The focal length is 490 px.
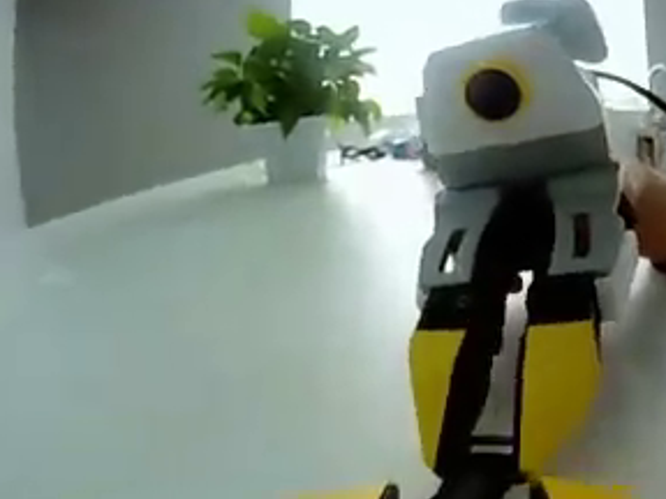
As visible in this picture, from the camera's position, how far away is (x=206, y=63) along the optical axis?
7.560 feet

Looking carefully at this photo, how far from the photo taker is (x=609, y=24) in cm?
178.3

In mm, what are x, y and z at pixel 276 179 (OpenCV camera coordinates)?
(-115, -138, 965)

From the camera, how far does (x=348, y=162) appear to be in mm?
1277

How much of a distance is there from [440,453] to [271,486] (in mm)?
59

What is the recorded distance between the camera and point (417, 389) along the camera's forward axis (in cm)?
15.1

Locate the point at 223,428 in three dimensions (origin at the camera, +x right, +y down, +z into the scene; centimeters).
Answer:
(-4.7, 7.1, 18.8)

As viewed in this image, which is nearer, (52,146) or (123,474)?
(123,474)

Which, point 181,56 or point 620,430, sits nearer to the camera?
point 620,430

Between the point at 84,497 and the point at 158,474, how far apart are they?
0.03m

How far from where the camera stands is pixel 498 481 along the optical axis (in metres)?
0.12

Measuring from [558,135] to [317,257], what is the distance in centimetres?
26.6

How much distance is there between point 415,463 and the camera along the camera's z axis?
152 millimetres

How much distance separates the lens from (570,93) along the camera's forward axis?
0.17 m

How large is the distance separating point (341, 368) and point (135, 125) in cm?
263.4

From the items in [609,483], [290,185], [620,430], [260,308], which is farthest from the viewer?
[290,185]

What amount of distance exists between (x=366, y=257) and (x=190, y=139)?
2242 millimetres

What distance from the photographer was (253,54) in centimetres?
87.8

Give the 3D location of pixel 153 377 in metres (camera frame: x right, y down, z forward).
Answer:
(-0.095, 0.064, 0.236)

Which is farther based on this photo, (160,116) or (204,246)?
(160,116)

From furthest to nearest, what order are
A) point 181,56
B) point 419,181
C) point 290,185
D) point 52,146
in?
point 52,146
point 181,56
point 290,185
point 419,181

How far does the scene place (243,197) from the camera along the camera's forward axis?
847 mm

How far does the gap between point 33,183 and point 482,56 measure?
3407 millimetres
